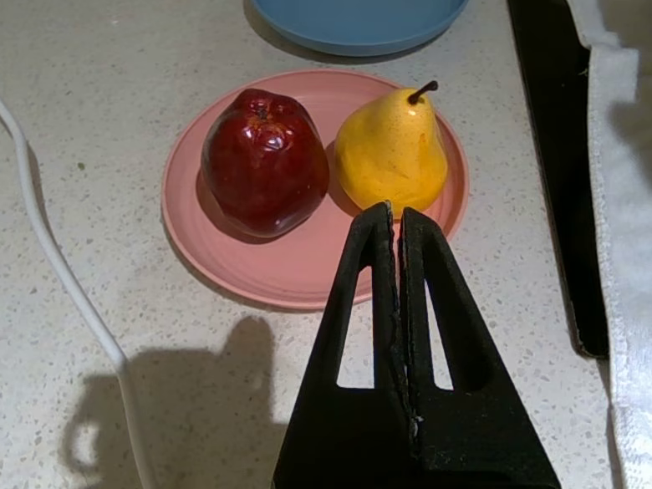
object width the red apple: 6.1 cm
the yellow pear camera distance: 28.5 cm
